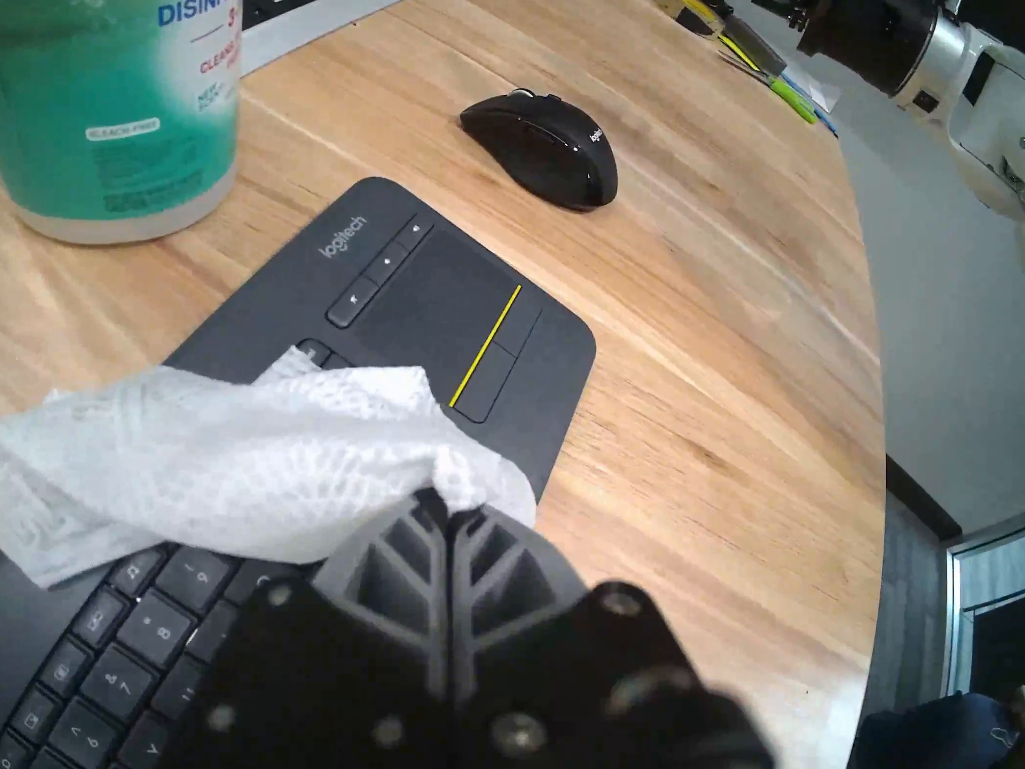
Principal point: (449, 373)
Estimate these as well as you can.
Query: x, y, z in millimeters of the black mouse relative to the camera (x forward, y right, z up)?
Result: (266, 54, 133)
